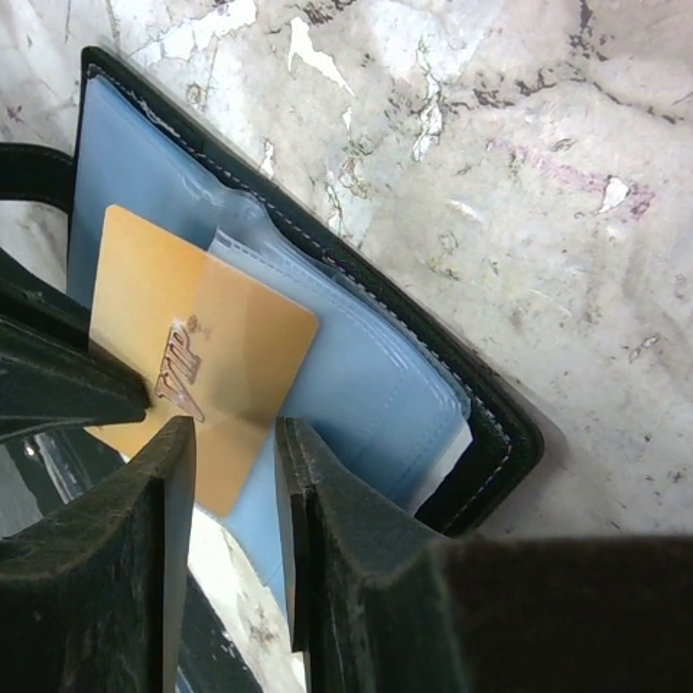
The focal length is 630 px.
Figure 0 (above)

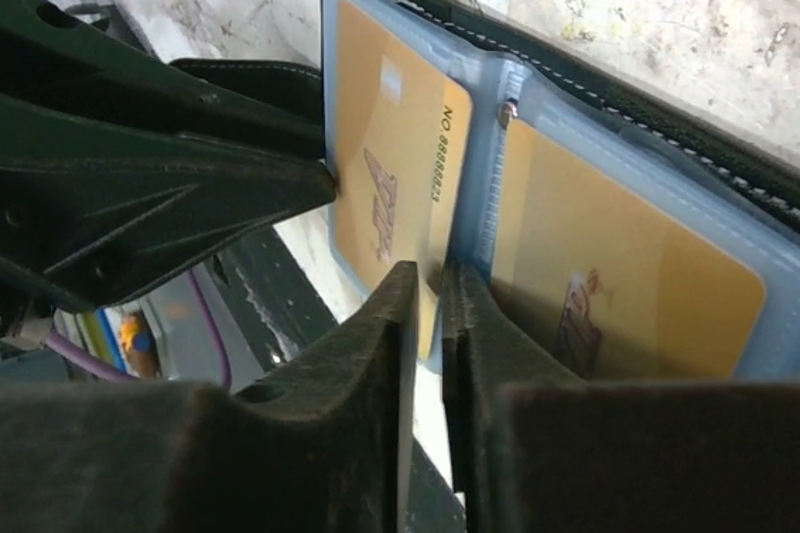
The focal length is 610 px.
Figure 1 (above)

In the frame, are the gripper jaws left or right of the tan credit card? Left
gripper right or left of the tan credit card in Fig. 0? Right
